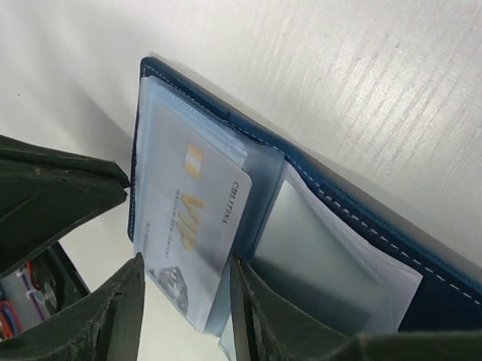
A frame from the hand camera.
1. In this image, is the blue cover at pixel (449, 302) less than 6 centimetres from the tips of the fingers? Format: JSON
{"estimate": false}
